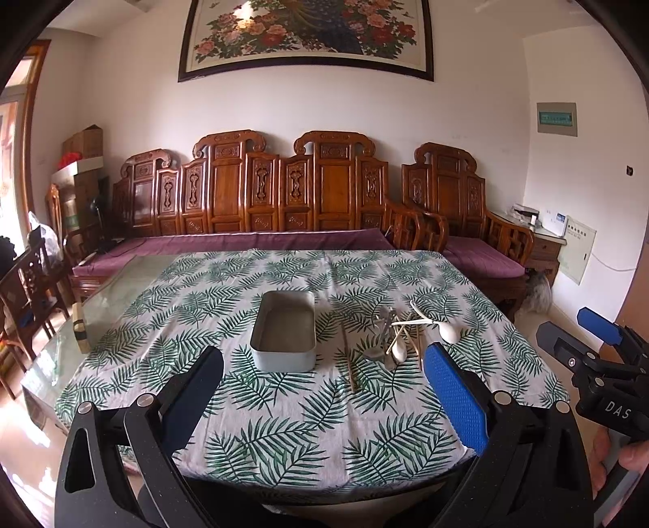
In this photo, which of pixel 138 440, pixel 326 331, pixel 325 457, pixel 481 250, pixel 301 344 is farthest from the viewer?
pixel 481 250

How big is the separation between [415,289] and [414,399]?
403 mm

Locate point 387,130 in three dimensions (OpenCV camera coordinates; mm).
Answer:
(425, -986, 1439)

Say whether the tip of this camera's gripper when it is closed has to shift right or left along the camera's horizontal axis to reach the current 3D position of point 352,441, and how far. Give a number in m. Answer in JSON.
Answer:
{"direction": "right", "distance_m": 0.042}

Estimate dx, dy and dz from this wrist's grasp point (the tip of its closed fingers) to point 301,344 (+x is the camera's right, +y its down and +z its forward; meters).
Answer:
(-0.047, 0.108, 0.378)

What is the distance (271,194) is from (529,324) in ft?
6.479

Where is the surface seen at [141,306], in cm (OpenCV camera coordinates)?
(-53.3, 8.7, 58.4)

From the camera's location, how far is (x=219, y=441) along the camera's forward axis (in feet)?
0.969

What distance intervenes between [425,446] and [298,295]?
43.2 centimetres

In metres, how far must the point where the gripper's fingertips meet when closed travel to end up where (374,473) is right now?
0.287

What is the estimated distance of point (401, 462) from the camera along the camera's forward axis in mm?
275

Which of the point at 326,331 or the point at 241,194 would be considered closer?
the point at 326,331

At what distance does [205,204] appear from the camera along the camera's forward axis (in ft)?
4.882

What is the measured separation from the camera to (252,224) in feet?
5.071

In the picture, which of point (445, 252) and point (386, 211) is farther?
point (386, 211)

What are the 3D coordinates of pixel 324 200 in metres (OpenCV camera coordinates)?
(0.001, -0.484, 1.532)

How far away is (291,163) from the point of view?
1.469 m

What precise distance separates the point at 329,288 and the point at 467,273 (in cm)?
80.6

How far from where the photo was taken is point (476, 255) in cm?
124.6

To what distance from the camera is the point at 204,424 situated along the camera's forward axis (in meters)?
0.317

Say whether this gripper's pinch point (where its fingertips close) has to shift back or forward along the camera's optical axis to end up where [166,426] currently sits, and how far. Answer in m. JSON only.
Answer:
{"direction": "back", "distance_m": 0.072}

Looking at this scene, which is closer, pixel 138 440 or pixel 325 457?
pixel 138 440

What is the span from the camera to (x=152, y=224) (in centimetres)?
148.6

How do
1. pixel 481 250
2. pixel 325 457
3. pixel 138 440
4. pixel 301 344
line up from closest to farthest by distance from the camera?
pixel 138 440
pixel 325 457
pixel 301 344
pixel 481 250

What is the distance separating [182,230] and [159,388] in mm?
1438

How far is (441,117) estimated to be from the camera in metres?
1.388

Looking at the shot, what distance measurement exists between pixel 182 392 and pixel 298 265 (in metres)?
0.778
